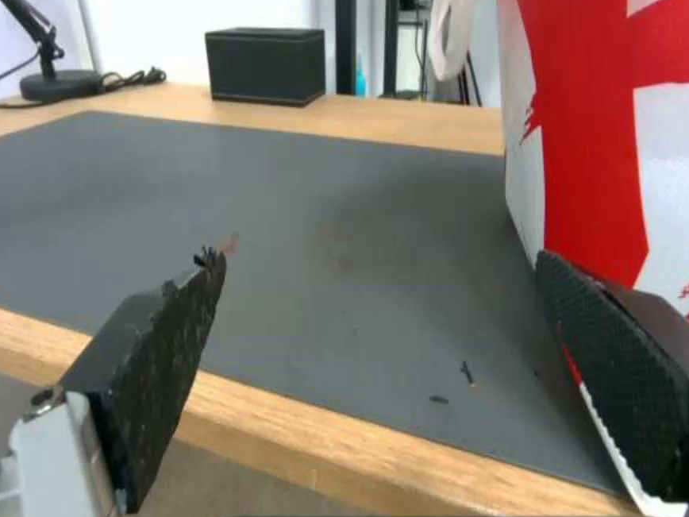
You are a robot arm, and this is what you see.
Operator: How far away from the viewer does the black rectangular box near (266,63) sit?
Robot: From the lens, the black rectangular box near (266,63) is about 71.9 cm away.
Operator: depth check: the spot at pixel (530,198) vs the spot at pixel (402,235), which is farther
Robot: Of the spot at pixel (530,198) and the spot at pixel (402,235), the one sitting further away is the spot at pixel (402,235).
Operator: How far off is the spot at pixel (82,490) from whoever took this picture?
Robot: Relative to the camera, the spot at pixel (82,490) sits at a depth of 6.1 cm.
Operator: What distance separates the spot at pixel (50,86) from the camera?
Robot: From where the picture was taken, the spot at pixel (50,86) is about 78.0 cm away.
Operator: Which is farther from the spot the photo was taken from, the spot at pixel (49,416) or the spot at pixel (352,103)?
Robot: Between the spot at pixel (49,416) and the spot at pixel (352,103), the object deeper in the scene is the spot at pixel (352,103).
